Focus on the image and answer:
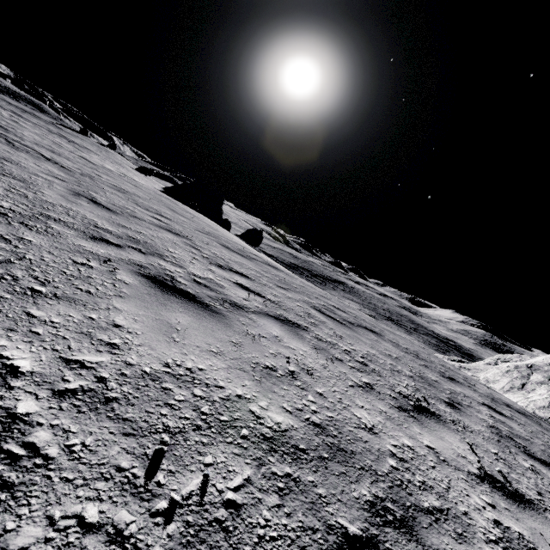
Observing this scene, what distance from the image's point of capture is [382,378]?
4.02 metres

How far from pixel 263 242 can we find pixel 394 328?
4097 centimetres

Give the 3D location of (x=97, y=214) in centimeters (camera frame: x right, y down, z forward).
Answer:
(-321, -110, 498)

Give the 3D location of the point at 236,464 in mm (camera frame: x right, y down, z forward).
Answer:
(-200, 992, 1439)

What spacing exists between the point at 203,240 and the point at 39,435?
7.26m

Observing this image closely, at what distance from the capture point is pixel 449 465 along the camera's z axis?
250 centimetres

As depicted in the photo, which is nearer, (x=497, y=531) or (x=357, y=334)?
(x=497, y=531)

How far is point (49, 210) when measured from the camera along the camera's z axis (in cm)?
393

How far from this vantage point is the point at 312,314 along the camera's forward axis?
5.78 metres

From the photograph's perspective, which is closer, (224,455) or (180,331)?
(224,455)

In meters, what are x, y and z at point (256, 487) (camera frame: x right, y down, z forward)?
(-0.09, 1.06, 1.37)

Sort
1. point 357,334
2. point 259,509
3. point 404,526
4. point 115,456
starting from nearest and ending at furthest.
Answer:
1. point 115,456
2. point 259,509
3. point 404,526
4. point 357,334

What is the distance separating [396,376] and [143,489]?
14.0 feet

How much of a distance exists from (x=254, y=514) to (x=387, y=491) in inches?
40.4

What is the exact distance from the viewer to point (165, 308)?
2730 millimetres

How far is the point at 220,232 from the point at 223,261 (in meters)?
6.43

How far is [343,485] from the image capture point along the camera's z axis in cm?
165

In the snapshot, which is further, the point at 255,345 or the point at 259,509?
the point at 255,345

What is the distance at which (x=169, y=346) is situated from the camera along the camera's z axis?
7.07ft

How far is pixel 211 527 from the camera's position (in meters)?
1.11

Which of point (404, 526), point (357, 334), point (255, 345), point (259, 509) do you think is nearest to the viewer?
point (259, 509)

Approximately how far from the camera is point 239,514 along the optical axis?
1208mm

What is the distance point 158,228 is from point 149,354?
17.1 feet
